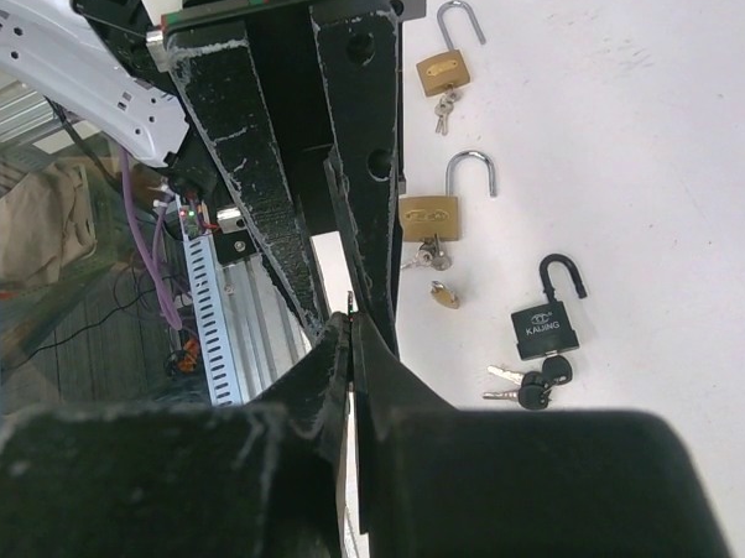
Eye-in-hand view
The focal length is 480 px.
The black padlock must be brought in line with the gripper. Does it move left or right in the image?
Options: right | left
left
Hey, the place where the black padlock located at <543, 328> is: how would the key located at <532, 397> have to move to get there, in the camera's left/right, up/down and forward/back?
Options: right by 1 centimeter; down by 7 centimeters; forward by 0 centimeters | right by 1 centimeter; up by 7 centimeters; forward by 0 centimeters
right by 1 centimeter; up by 7 centimeters; forward by 0 centimeters
